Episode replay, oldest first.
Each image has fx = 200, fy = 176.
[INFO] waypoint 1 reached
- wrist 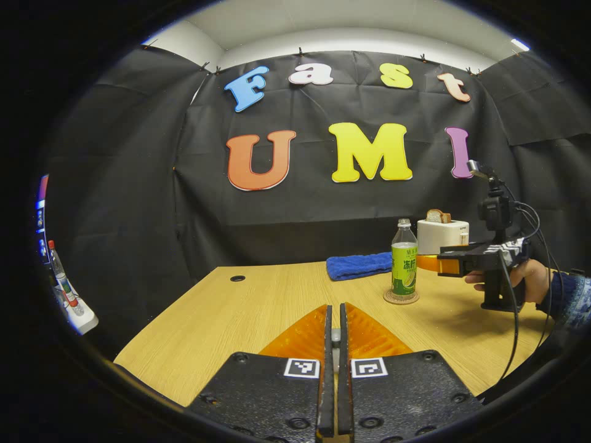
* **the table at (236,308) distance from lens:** 417 millimetres.
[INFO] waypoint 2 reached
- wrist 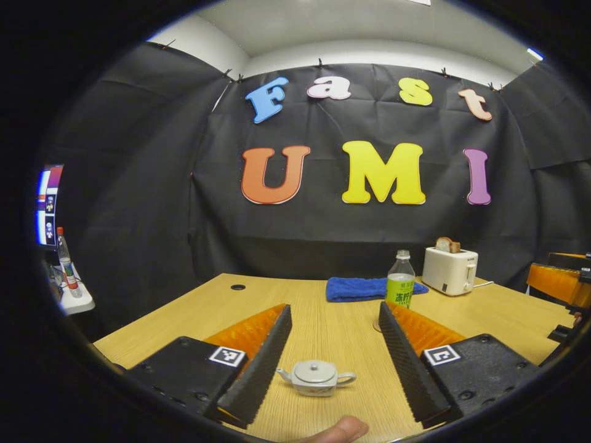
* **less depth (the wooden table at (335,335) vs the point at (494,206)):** The wooden table at (335,335).
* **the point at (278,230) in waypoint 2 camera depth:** 759 millimetres.
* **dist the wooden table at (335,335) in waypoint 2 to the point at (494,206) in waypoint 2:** 872 millimetres.
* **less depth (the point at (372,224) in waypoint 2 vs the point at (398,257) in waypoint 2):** The point at (398,257) in waypoint 2.
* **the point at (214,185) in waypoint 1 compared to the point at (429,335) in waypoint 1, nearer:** The point at (429,335) in waypoint 1.
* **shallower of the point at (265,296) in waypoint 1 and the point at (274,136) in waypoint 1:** The point at (265,296) in waypoint 1.
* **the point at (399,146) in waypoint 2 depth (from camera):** 662 millimetres.
